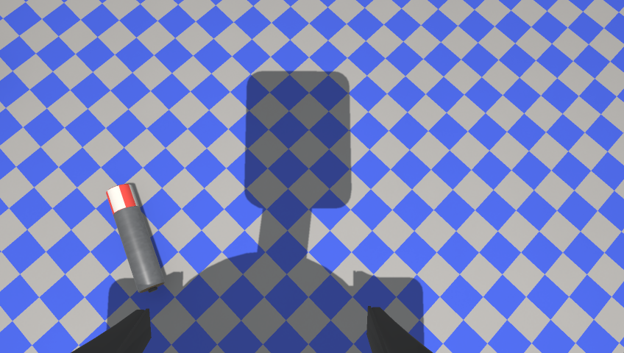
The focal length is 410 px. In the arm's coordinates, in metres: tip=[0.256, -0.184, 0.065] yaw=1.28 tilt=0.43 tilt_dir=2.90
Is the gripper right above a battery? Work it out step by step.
Battery: pixel (135, 238)
Spot straight below the gripper: (270, 308)
Gap right in the image: about -0.053 m
Gap up in the image: about 0.028 m
Image right, in the arm's axes = (cos(yaw), sin(yaw)) = (cos(1.28), sin(1.28)) = (0.287, 0.958)
Image up, in the arm's axes = (-sin(yaw), cos(yaw)) = (-0.958, 0.287)
Move = gap right * image right + gap up * image up = -0.053 * (0.287, 0.958) + 0.028 * (-0.958, 0.287) = (-0.042, -0.043) m
New position = tip + move = (0.256, -0.184) + (-0.042, -0.043) = (0.214, -0.227) m
Length of the move = sqrt((-0.042)^2 + (-0.043)^2) = 0.060 m
Lined up (within 0.02 m)? 0.060 >= 0.02, so no
